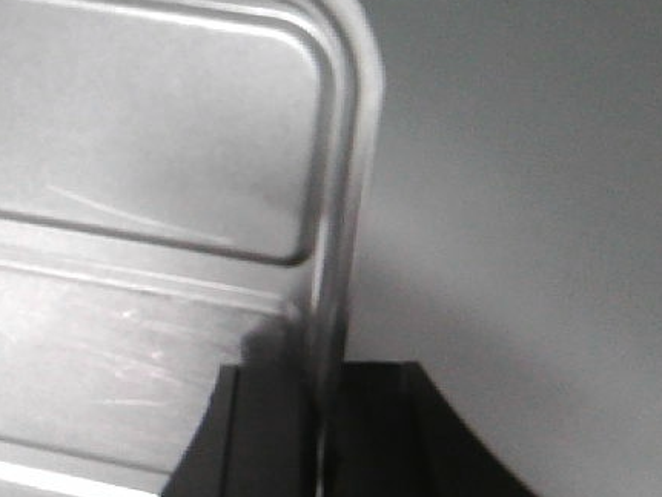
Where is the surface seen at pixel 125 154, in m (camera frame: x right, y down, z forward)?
(-0.033, -0.015, 0.120)

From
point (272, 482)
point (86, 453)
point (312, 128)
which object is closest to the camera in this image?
point (272, 482)

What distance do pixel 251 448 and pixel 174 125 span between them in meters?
0.052

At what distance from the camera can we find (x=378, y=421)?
3.75 inches

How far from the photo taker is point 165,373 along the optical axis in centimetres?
13.4

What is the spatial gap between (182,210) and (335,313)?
29mm

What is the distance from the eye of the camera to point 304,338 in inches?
4.55

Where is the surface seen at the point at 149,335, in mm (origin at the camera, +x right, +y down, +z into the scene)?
(-31, 15, 132)

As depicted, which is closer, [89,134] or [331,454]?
[331,454]

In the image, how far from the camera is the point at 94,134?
0.120 meters

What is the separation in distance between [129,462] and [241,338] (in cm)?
3.8

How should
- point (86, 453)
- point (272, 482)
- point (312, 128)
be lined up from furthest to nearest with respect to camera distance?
point (86, 453)
point (312, 128)
point (272, 482)

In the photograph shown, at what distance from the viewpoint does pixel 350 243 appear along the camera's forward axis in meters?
0.115

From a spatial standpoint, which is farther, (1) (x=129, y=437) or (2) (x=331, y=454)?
(1) (x=129, y=437)

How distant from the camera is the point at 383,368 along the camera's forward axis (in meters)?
0.107

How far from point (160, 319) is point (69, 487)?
0.041 meters

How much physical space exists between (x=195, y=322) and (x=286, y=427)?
38mm

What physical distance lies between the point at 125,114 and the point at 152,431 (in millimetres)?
59

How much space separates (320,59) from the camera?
11.2cm

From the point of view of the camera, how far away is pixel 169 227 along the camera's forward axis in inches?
4.76

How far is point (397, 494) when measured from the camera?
83 millimetres

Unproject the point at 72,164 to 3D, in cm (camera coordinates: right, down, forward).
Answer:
(-4.3, -1.4, 12.4)
